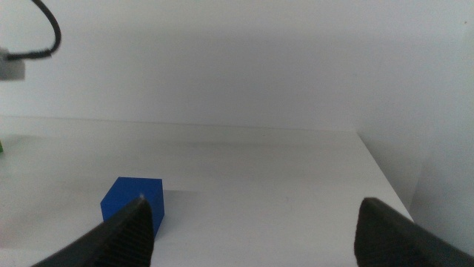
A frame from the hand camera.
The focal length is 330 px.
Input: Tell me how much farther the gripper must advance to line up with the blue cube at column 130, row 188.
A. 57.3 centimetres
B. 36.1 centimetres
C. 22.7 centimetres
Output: C
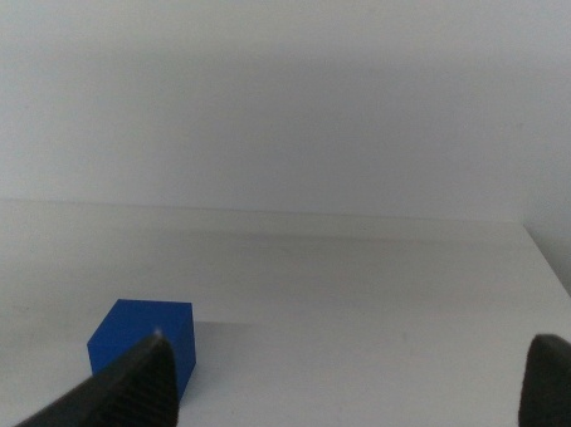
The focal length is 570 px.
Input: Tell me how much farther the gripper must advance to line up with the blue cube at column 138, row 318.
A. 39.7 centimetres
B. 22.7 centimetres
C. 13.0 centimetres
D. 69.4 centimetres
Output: B
